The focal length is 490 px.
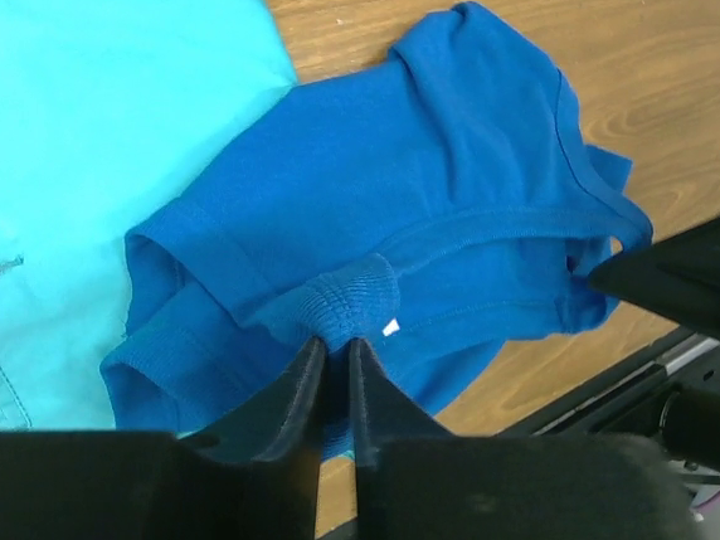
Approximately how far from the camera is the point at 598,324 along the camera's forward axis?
0.987ft

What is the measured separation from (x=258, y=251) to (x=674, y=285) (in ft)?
0.673

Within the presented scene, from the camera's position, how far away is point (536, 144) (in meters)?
0.302

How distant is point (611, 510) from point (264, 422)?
6.3 centimetres

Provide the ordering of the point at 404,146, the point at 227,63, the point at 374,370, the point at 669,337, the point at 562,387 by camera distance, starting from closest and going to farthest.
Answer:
the point at 374,370 < the point at 227,63 < the point at 404,146 < the point at 562,387 < the point at 669,337

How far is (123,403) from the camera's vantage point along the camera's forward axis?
0.669ft

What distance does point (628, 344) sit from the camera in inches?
16.47

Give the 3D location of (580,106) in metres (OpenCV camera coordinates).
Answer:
(0.170, -0.126, 0.382)

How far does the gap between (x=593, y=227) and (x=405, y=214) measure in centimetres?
11.7

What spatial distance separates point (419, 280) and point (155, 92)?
0.158 m

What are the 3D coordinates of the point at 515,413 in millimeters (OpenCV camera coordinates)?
(116, 108, 365)

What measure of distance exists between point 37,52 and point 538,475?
24.8 centimetres

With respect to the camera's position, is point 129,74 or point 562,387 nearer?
point 129,74

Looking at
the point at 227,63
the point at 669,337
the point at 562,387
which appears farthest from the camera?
the point at 669,337

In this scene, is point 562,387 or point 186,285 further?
point 562,387

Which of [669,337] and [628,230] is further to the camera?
[669,337]

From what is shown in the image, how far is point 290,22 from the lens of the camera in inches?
11.03

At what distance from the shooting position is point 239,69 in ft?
0.791

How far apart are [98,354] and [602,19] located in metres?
0.422

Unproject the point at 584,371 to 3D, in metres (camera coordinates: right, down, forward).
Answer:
(0.182, 0.083, 0.396)

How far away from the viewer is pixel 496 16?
1.037ft

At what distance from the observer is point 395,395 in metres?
0.097

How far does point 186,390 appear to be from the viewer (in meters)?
0.203
